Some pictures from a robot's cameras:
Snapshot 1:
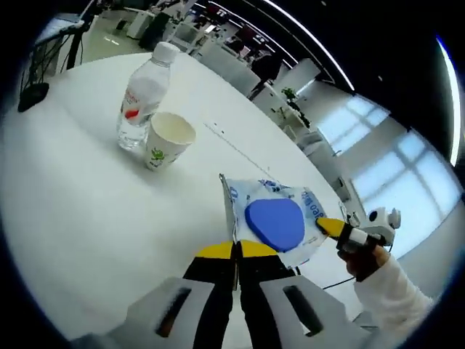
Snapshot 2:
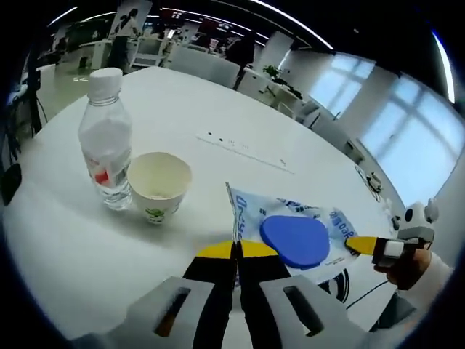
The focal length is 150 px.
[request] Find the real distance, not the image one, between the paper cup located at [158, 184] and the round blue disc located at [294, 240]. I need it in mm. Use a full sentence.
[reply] The segment joining the paper cup located at [158, 184] and the round blue disc located at [294, 240] has a length of 182 mm.
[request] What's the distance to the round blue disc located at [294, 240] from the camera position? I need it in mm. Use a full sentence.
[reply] The distance between the camera and the round blue disc located at [294, 240] comes out to 146 mm.
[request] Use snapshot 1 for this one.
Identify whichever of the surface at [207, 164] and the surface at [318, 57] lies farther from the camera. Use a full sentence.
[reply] Of the pair the surface at [207, 164] and the surface at [318, 57], the one farther out is the surface at [318, 57].
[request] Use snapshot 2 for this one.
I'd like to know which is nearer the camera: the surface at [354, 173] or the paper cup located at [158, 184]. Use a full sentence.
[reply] In the depth comparison of the surface at [354, 173] and the paper cup located at [158, 184], the closer one is the paper cup located at [158, 184].
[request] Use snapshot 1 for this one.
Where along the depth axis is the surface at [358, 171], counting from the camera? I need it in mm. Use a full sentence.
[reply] From the lens, the surface at [358, 171] is about 2156 mm away.
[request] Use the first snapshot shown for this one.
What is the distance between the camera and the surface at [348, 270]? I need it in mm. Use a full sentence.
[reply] Along the camera's viewing axis, the surface at [348, 270] is 183 mm out.
